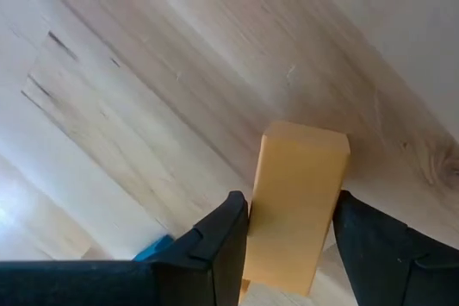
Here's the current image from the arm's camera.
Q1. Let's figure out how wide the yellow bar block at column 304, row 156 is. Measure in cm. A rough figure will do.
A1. 3 cm.

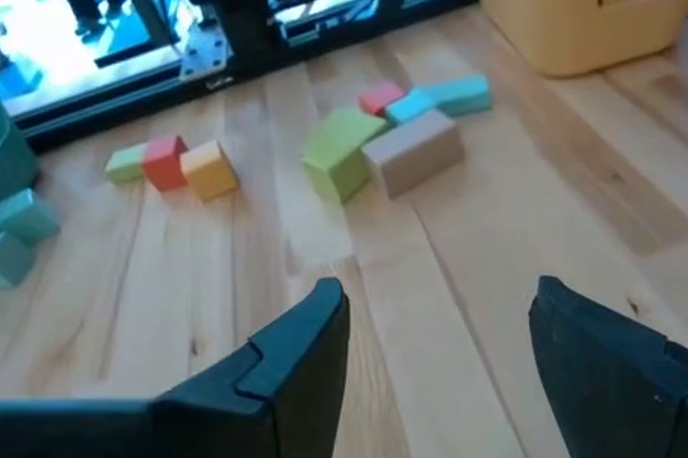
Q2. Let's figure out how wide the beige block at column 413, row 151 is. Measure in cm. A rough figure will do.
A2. 4 cm.

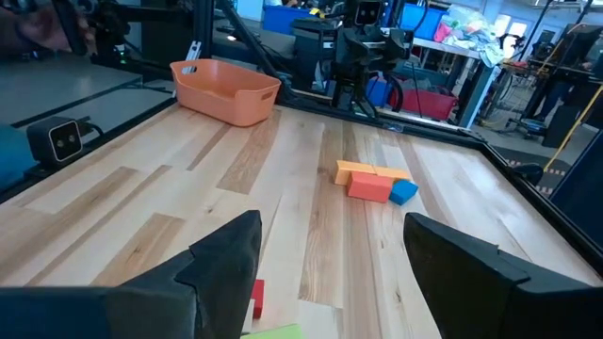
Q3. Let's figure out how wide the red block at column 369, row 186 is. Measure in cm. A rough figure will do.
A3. 4 cm.

